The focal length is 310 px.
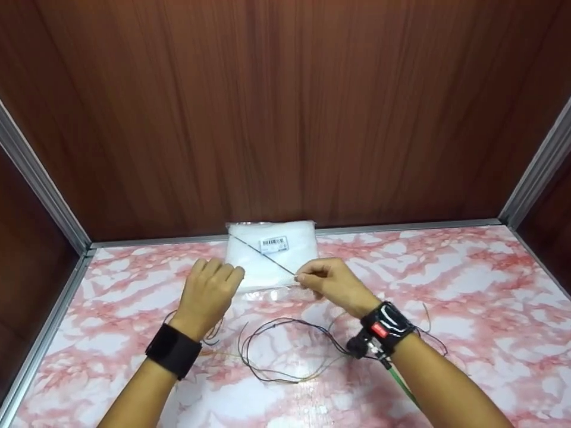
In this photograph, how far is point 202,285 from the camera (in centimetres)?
48.9

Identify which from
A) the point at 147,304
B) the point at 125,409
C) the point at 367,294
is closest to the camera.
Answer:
the point at 125,409

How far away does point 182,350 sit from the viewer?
0.446 meters

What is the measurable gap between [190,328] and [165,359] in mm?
54

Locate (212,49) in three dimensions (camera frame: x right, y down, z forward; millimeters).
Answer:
(-137, -308, 579)

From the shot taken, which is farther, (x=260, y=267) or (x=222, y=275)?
(x=260, y=267)

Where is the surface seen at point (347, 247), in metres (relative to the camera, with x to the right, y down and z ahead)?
(0.157, 0.087, 0.829)

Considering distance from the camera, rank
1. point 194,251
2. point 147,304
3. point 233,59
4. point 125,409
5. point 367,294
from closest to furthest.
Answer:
point 125,409 < point 367,294 < point 233,59 < point 147,304 < point 194,251

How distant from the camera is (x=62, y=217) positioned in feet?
2.530

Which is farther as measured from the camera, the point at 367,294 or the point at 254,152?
the point at 254,152

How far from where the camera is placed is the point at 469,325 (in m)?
0.671

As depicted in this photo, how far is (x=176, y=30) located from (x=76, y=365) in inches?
26.74

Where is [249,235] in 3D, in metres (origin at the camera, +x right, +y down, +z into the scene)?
(-0.096, 0.058, 0.815)

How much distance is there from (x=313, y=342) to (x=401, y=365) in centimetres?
21.6

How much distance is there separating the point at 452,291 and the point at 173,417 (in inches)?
24.49

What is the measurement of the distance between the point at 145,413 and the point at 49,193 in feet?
1.974

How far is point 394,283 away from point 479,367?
0.209m

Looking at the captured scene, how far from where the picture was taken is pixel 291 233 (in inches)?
31.98

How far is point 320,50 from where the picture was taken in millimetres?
601

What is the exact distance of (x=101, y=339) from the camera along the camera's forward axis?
2.076ft

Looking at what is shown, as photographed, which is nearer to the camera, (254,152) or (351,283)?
(351,283)

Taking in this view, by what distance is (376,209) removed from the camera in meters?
0.879

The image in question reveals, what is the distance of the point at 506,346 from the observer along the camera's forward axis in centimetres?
63.8
